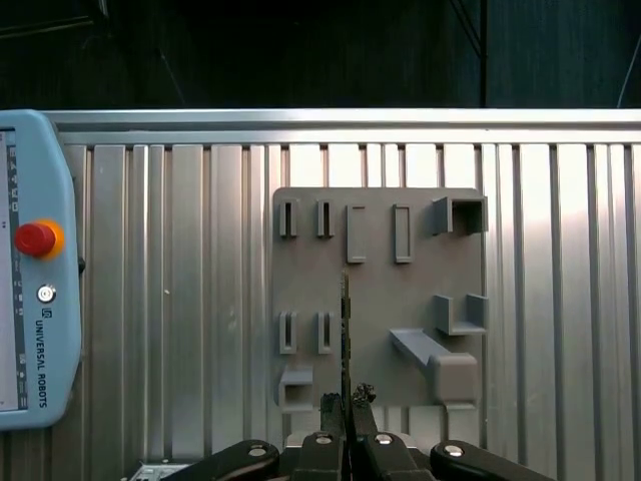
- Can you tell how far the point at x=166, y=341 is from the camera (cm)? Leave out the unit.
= 39.6
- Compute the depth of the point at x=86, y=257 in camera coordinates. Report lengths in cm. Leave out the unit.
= 39.6
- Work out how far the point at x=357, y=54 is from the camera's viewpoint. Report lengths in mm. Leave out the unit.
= 1233
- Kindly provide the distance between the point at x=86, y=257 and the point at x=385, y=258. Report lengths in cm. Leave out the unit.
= 29.9
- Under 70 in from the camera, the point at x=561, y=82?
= yep
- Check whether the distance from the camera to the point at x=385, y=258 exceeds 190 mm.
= yep
